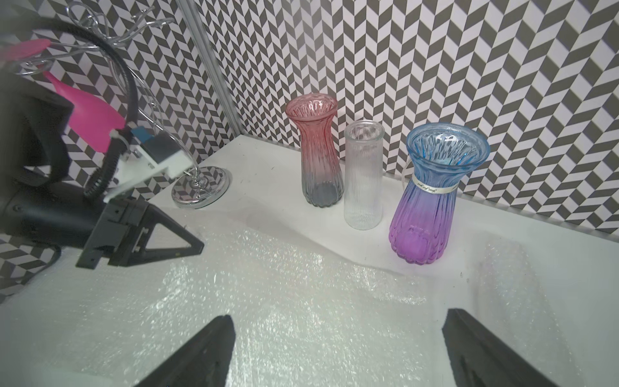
**After going 0.5 m forward, am I still short of the vase at [448, 149]? Answer yes or no.**
no

**After going 0.1 m forward, am I still short of the bubble wrap at [332, 320]? Answer yes or no.**
yes

**In this wrist-cam shot, is the vase at [448, 149] right of the fingers? Answer yes or no.**
yes

**How far is the bubble wrap at [332, 320] laterally from where the fingertips are? [metres]**
right: 0.020 m

